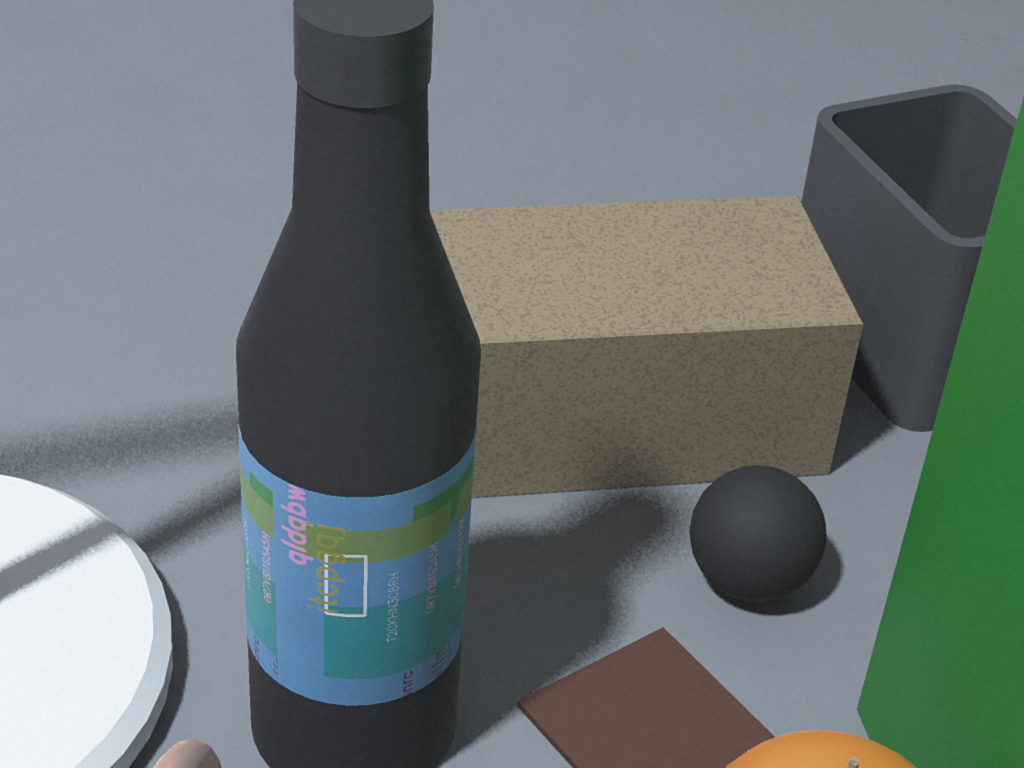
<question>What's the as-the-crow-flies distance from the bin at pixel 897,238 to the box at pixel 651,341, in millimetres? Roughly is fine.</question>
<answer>106</answer>
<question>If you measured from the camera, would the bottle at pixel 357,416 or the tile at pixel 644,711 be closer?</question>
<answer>bottle</answer>
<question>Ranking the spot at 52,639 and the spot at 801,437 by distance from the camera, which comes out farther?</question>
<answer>spot at 801,437</answer>
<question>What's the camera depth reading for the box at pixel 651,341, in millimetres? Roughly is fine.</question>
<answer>583</answer>
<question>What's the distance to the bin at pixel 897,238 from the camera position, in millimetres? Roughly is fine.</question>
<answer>630</answer>
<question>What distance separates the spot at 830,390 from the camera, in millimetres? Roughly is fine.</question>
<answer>609</answer>
